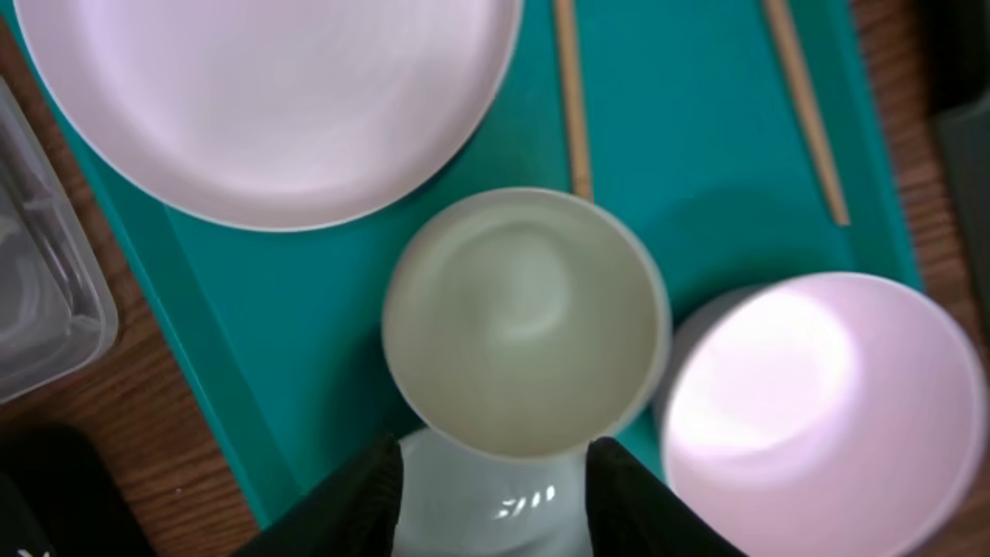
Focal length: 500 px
Query: Fingers closer to the teal tray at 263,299 or the white bowl at 500,370?
Result: white bowl
Query: Left or right: where is the light wooden chopstick at 832,195 relative to the jaws?
Result: right
Query: wrist cam: the light wooden chopstick at 832,195 above or below the jaws' center line, how far
In inches, please. Number only. Count down as positive.
Result: -0.4
